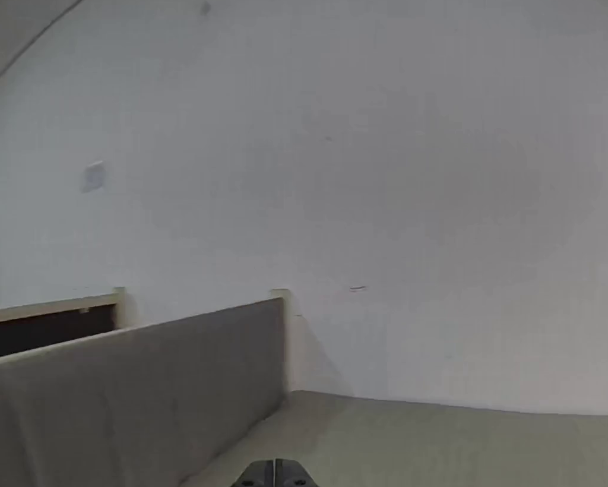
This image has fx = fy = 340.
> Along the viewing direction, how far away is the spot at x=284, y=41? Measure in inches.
About 50.5 in
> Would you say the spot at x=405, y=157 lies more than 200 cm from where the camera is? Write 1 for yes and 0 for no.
0
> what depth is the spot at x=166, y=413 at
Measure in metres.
About 0.542 m
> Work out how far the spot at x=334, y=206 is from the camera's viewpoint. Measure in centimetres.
About 118.0 cm
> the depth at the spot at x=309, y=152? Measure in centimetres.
About 122.2 cm
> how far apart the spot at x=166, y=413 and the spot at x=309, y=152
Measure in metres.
About 0.981 m
